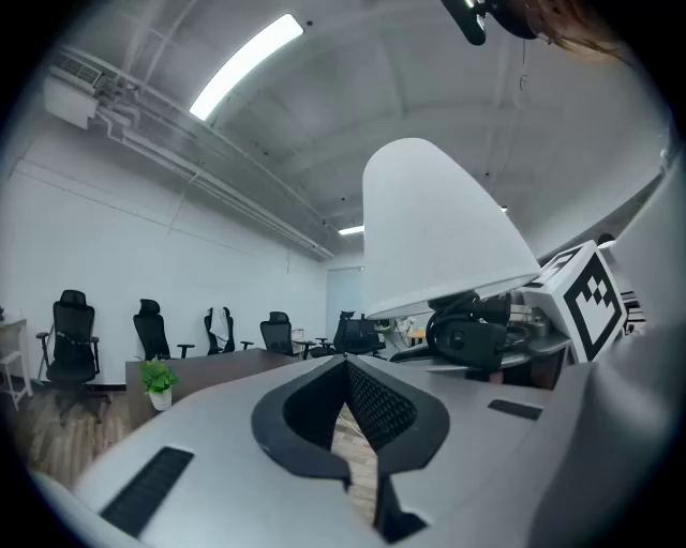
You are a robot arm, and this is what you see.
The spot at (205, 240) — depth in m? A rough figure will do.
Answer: ~2.0 m
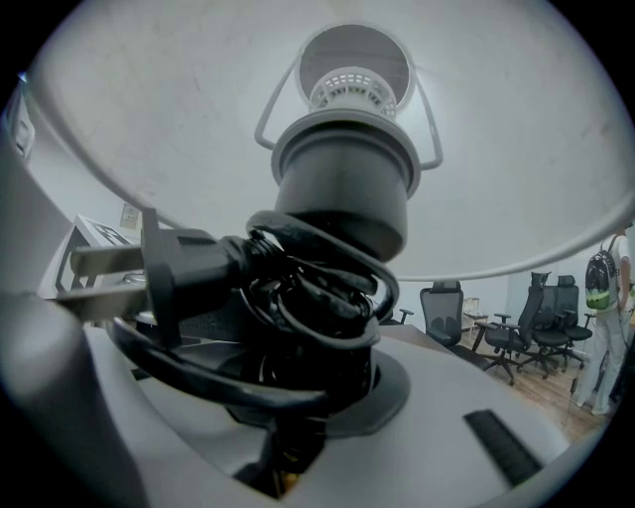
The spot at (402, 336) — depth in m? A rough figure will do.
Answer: ~0.8 m
